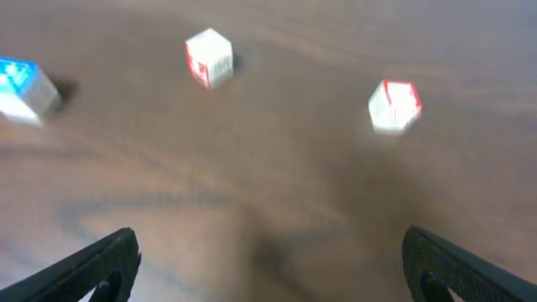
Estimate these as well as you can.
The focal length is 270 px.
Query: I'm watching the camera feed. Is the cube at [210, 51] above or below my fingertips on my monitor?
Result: above
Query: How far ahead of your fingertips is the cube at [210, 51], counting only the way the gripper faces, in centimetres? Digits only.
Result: 17.7
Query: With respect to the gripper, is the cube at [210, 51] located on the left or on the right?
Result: left
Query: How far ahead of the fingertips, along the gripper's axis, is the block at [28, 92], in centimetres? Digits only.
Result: 12.7
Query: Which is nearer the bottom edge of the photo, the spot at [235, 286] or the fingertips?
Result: the spot at [235, 286]
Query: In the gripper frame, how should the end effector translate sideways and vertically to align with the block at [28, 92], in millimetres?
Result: left: 177; up: 27
